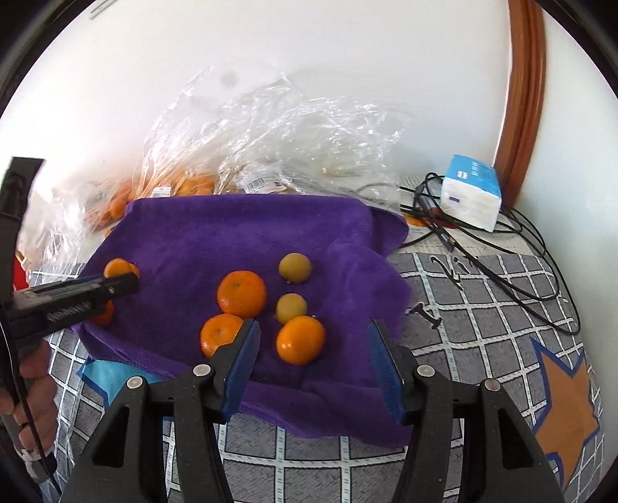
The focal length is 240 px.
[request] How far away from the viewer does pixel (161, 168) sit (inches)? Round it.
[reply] 13 in
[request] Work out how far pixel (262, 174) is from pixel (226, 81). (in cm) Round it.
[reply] 19 cm
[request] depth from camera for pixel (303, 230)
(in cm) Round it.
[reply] 26 cm
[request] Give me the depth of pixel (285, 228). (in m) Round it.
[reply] 0.27 m
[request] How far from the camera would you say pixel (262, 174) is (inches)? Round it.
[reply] 11 in
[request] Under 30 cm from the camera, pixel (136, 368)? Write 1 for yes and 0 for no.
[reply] 1
